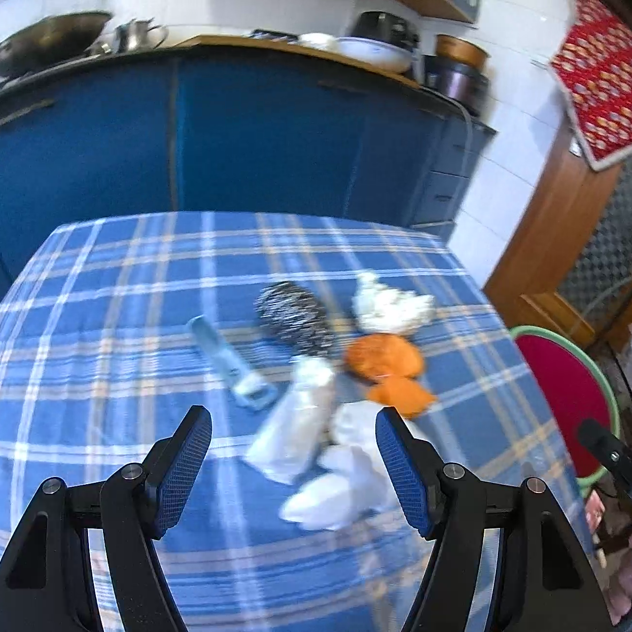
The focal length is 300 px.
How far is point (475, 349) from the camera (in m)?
0.252
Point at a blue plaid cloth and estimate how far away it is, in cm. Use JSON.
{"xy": [118, 311], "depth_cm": 22.5}
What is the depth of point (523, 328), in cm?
33.0
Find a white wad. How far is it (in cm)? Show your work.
Location: (388, 304)
Edge pixels: (353, 296), (426, 325)
Size in pixels = sqrt((426 - 353)^2 + (325 - 296)^2) = 79 px
Physical size ≈ 6.0 cm
Distance from the camera = focal length * physical size / size in pixels = 300 * 6.0 / 79 = 22.8 cm
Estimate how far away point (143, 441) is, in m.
0.160
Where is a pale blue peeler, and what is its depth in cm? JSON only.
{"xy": [230, 362], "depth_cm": 20.3}
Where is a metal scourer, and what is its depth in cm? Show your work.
Location: (296, 316)
Edge pixels: (260, 294), (336, 344)
Size in pixels = sqrt((336 - 260)^2 + (344 - 294)^2) = 91 px
Physical size ≈ 6.4 cm
Distance from the camera = focal length * physical size / size in pixels = 300 * 6.4 / 91 = 21.1 cm
